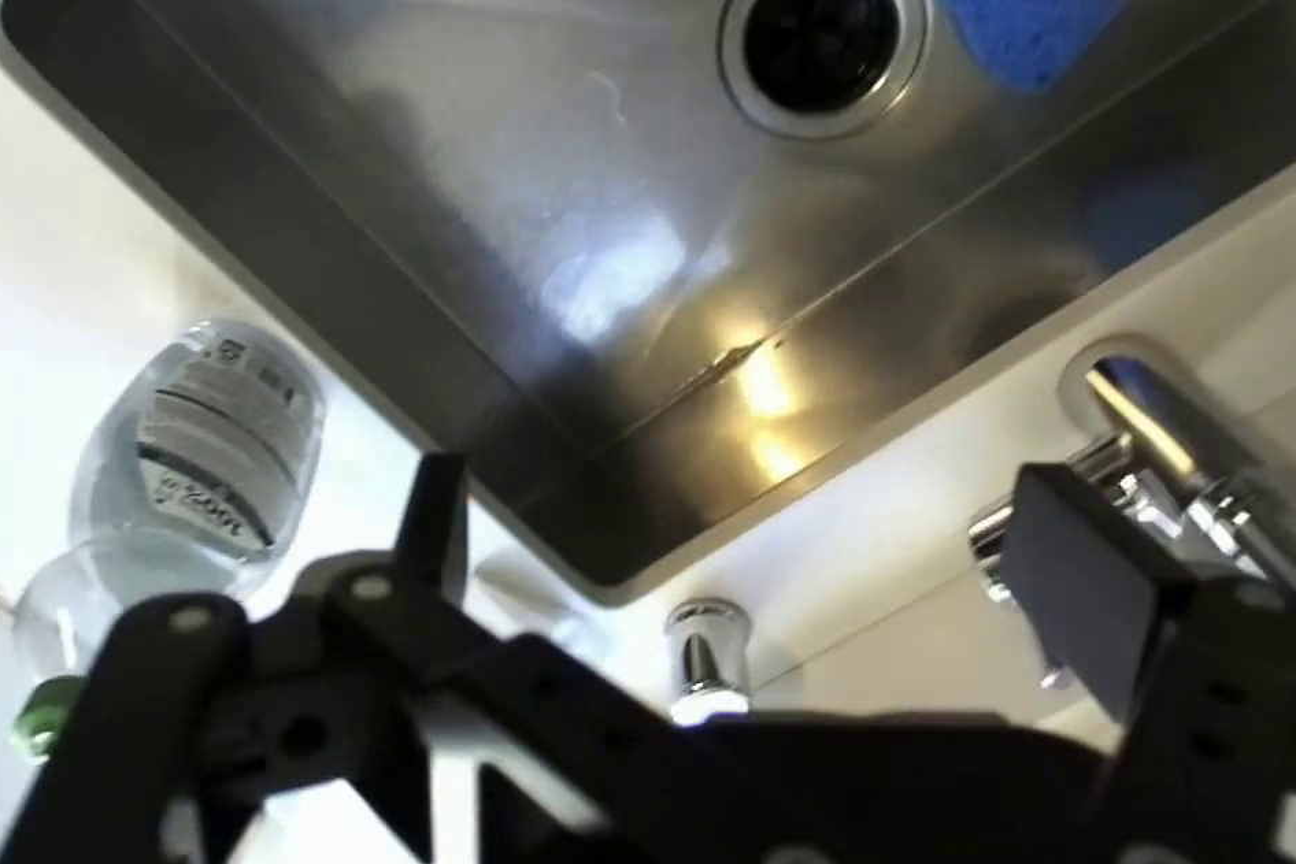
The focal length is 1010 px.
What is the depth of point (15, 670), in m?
0.536
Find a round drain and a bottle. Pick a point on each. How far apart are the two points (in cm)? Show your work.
Round drain: at (822, 18), depth ~ 56.7 cm
Bottle: at (195, 470), depth ~ 37.1 cm
Gap across the image ~ 37.2 cm
Depth gap = 56.7 - 37.1 = 19.6 cm
Straight-line distance = sqrt(gap across the image**2 + depth gap**2) = sqrt(37.2**2 + 19.6**2) = 42.0 cm
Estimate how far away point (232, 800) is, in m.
0.110
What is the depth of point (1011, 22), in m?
0.547
